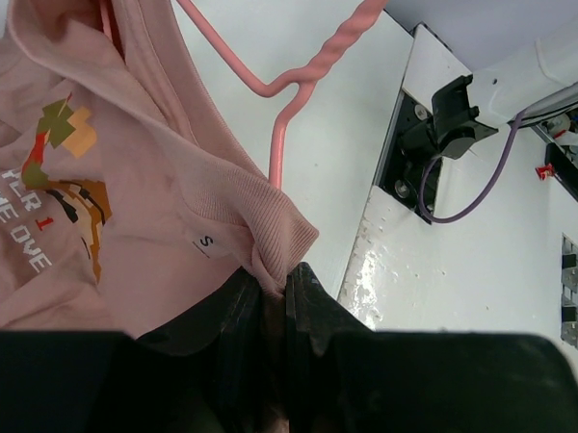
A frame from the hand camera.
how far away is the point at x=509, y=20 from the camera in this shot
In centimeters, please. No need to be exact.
67 cm from the camera.
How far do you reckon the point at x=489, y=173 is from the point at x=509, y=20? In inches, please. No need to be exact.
Straight line: 11 in.
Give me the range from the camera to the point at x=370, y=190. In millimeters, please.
The camera is 549 mm from the point at x=370, y=190.
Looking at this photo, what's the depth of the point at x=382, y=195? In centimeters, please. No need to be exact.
Roughly 56 cm from the viewpoint.
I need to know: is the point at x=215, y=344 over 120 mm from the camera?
no
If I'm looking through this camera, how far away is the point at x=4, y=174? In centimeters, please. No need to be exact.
Its depth is about 31 cm.
